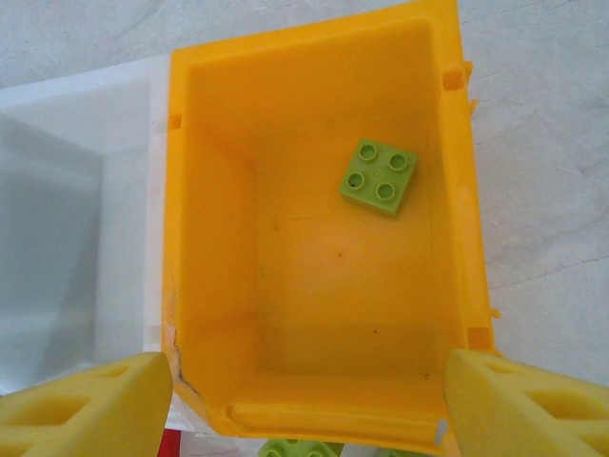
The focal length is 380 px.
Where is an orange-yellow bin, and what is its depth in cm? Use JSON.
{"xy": [316, 309], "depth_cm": 20.9}
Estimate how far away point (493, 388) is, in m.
0.071
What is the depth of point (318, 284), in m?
0.211
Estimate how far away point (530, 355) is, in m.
0.182
